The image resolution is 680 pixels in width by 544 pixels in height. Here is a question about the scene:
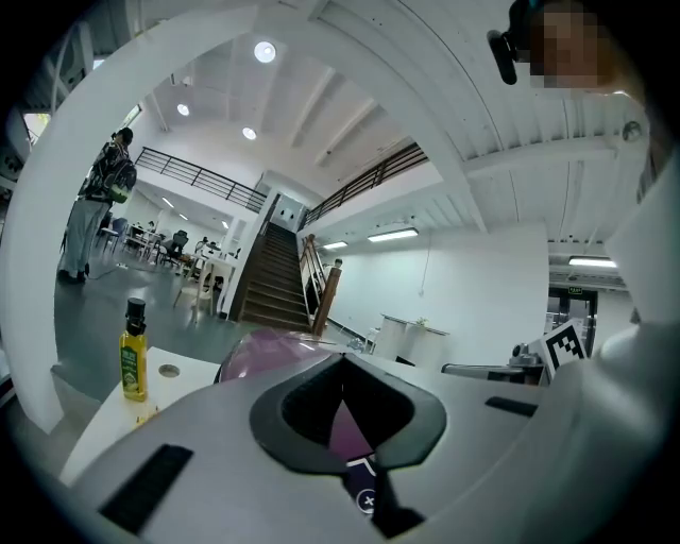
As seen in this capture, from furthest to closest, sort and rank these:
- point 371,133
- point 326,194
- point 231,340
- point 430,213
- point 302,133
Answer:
point 326,194
point 302,133
point 371,133
point 430,213
point 231,340

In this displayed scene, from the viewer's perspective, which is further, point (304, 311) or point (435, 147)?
point (304, 311)

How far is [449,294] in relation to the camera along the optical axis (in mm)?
2297

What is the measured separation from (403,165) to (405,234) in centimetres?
130.7

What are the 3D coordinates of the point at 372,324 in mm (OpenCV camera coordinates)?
(717, 1083, 3404)

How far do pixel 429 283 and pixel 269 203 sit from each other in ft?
9.78

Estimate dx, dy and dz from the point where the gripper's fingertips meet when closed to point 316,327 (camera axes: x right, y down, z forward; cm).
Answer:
(-41.4, 85.1, 256.3)

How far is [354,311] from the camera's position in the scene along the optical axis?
3.99 meters

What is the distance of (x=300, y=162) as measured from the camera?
20.351 ft

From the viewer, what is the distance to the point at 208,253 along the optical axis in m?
4.16

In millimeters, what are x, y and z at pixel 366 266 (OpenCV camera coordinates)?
(690, -242, 4172)

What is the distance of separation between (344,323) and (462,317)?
109.48 inches

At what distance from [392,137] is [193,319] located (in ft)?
22.73

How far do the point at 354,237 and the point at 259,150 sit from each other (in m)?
5.65

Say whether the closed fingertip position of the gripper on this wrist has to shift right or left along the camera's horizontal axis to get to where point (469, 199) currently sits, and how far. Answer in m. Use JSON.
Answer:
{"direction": "right", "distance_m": 1.610}

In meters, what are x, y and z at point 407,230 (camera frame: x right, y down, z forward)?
(1.171, -0.786, 2.603)

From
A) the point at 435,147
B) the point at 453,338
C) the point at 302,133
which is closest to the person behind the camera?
the point at 435,147

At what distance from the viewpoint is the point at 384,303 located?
3343mm

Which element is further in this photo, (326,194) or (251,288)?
(326,194)

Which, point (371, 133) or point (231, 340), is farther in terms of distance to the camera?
point (371, 133)

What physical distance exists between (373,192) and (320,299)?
2.19 metres

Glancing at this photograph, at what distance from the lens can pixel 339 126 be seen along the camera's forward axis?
4.58 m

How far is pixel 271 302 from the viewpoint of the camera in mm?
2756

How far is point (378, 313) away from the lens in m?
3.37

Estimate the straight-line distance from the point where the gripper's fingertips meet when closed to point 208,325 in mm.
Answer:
2217

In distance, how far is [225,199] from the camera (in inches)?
190.75

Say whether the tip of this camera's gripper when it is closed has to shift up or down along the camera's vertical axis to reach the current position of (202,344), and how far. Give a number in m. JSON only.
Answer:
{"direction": "down", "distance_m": 0.602}
